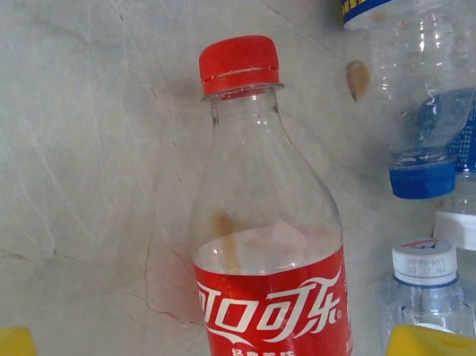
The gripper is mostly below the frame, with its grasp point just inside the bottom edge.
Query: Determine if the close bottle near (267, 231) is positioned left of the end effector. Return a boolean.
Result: False
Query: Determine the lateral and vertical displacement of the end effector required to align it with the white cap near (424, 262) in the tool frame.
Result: Right: 12 centimeters, down: 4 centimeters
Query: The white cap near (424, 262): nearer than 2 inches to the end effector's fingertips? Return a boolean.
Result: False
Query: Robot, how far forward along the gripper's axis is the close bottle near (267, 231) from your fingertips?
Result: 4 centimeters
